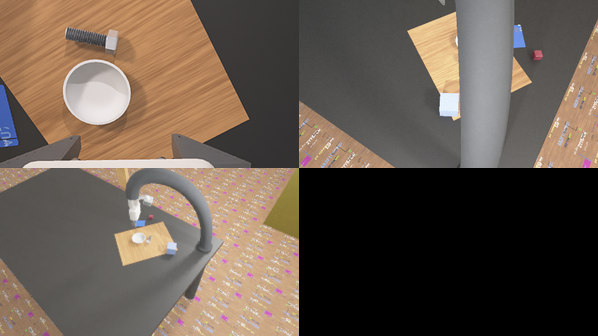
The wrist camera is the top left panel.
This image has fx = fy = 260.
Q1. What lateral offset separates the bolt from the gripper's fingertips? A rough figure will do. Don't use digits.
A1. five centimetres left

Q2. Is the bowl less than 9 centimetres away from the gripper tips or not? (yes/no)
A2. no

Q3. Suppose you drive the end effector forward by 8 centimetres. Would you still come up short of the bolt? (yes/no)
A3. yes

